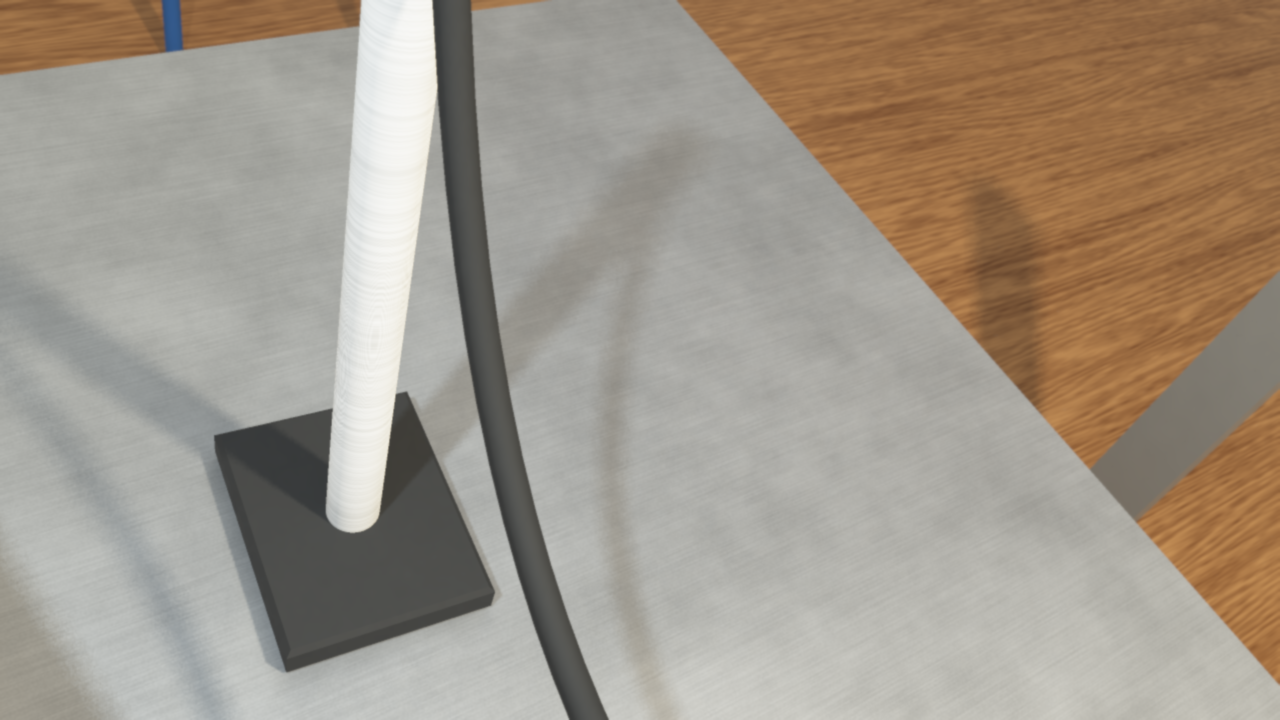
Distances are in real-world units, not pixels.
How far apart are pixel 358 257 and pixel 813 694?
0.828 ft

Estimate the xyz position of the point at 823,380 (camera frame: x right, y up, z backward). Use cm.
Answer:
(8.9, -1.0, -56.0)

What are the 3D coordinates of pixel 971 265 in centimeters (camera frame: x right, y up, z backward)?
(61.2, 17.4, -213.4)

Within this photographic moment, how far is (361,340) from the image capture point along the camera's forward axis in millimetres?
348

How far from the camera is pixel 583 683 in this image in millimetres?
263

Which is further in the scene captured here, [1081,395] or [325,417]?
[1081,395]

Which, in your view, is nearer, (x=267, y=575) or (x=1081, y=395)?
(x=267, y=575)

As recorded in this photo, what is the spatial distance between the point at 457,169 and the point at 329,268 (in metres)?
0.292

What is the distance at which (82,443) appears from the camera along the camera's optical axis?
0.444 meters

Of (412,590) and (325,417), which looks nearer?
(412,590)

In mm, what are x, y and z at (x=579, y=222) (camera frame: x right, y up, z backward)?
(-31, 70, -589)

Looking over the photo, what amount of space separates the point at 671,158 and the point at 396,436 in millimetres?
253

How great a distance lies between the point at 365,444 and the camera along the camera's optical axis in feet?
1.277

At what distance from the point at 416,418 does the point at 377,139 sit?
0.200 metres

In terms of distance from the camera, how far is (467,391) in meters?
0.504

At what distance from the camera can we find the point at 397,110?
282mm

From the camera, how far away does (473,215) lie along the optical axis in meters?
0.260

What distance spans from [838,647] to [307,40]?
1.380ft

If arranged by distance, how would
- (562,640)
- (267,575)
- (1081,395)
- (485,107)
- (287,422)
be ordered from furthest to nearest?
(1081,395) > (485,107) > (287,422) > (267,575) > (562,640)

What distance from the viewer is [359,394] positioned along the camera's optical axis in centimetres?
36.8

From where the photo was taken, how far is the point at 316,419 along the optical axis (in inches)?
18.07

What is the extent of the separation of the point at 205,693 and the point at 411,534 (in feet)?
0.292

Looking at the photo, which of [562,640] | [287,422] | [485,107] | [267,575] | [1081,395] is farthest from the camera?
[1081,395]
